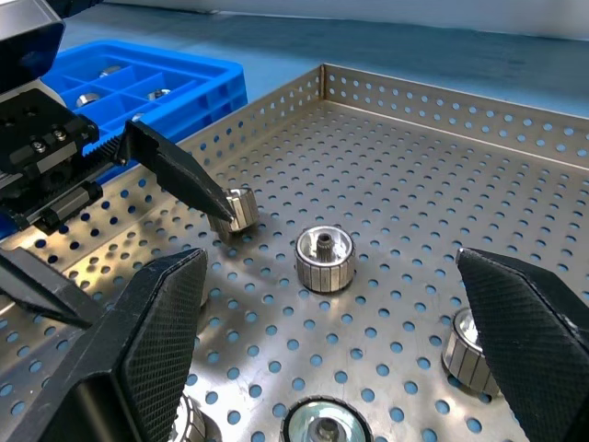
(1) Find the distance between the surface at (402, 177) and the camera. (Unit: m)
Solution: The surface at (402, 177) sits about 0.289m away.
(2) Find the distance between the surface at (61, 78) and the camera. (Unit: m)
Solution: The surface at (61, 78) sits about 0.416m away.
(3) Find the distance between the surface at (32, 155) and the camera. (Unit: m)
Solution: The surface at (32, 155) sits about 0.154m away.
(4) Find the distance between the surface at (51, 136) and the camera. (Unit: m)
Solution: The surface at (51, 136) sits about 0.161m away.
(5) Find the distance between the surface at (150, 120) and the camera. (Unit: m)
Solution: The surface at (150, 120) sits about 0.275m away.
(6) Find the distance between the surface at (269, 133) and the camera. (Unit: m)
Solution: The surface at (269, 133) sits about 0.355m away.
